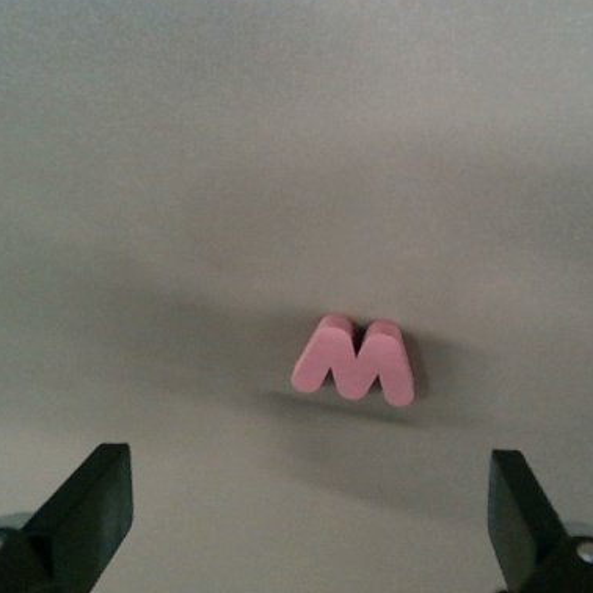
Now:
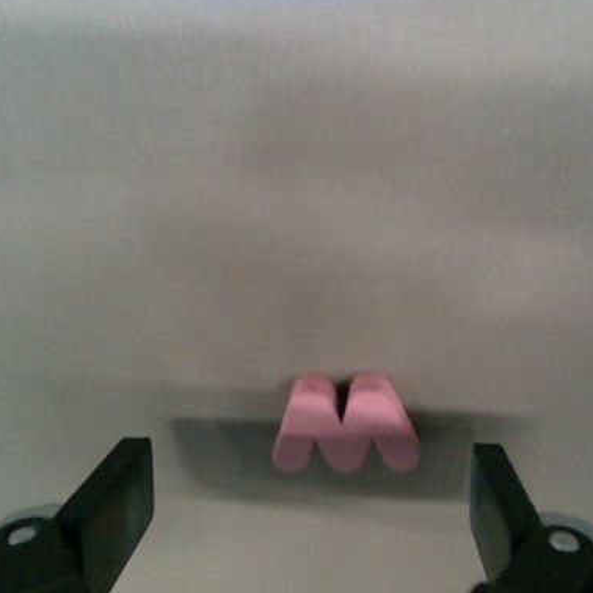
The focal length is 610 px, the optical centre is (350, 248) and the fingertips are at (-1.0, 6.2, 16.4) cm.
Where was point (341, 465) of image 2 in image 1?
[349, 393]
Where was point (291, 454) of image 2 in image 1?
[307, 376]
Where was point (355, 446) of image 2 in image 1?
[363, 378]
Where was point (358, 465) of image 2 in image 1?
[363, 394]
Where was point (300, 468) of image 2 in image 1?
[313, 389]
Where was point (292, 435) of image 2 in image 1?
[312, 360]
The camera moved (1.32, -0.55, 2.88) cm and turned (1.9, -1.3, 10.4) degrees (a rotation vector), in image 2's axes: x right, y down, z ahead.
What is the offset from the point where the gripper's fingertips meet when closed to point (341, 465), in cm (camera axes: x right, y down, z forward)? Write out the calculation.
Match in image 1: (349, 393)
Lens distortion: small
Corrected for the turn = (349, 393) rotated by (-1.9, 1.3, -10.4) degrees = (391, 411)
Disparity in y = 411 - 465 = -54 px
Pixels from centre = 411 - 248 = 163 px
Depth = (focal length × move down - pixels from centre × move ahead) / disparity = (610 × (-0.55) - 163 × 2.88) / (-54) = (-335.5 - 469.44) / (-54) = -804.94 / (-54) = 14.9 cm
Right of the camera = (x - centre x) × depth / focal length = (341 - 350) × 14.9 / 610 = -0.2 cm
Down from the camera = (y - centre y) × depth / focal length = (465 - 248) × 14.9 / 610 = 5.3 cm
Offset = (right, down, depth) - fingertips = (-0.2, 5.3, 14.9) - (-1.0, 6.2, 16.4) = (0.8, -0.9, -1.5) cm
Between the fingers? yes
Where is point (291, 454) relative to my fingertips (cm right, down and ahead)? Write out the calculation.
Match in image 1: (307, 376)
Lens distortion: small
Corrected for the turn = (307, 376) rotated by (-1.9, 1.3, -10.4) degrees = (346, 402)
Disparity in x = 346 - 291 = 55 px
Pixels from centre = 346 - 350 = -4 px
Depth = (focal length × move right - pixels from centre × move ahead) / disparity = (610 × 1.32 - (-4) × 2.88) / 55 = (805.2 - (-11.52)) / 55 = 816.72 / 55 = 14.8 cm
Right of the camera = (x - centre x) × depth / focal length = (291 - 350) × 14.8 / 610 = -1.4 cm
Down from the camera = (y - centre y) × depth / focal length = (454 - 248) × 14.8 / 610 = 5.0 cm
Offset = (right, down, depth) - fingertips = (-1.4, 5.0, 14.8) - (-1.0, 6.2, 16.4) = (-0.4, -1.2, -1.6) cm
Between the fingers? maybe
